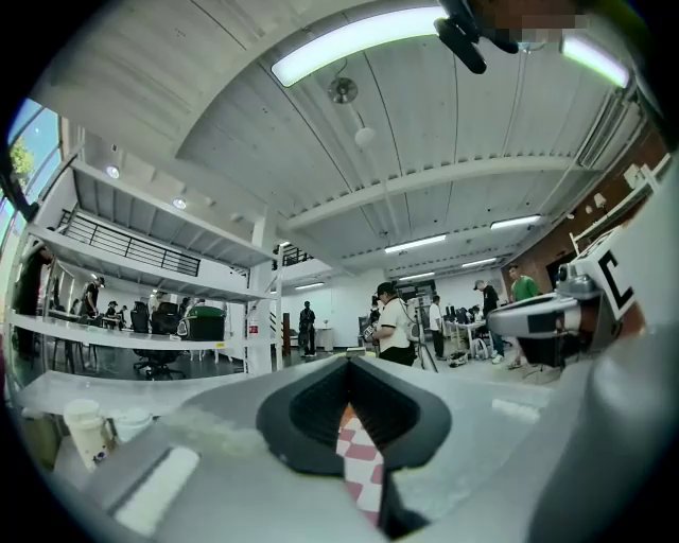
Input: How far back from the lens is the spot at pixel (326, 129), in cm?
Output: 123.5 cm
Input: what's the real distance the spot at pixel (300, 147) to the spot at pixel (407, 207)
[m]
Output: 1.854 m
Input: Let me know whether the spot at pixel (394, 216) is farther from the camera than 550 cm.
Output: No
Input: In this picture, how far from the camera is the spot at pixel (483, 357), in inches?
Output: 100.7 in
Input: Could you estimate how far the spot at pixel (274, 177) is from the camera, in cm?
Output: 172.6 cm
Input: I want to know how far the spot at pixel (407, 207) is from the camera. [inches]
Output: 96.3 in
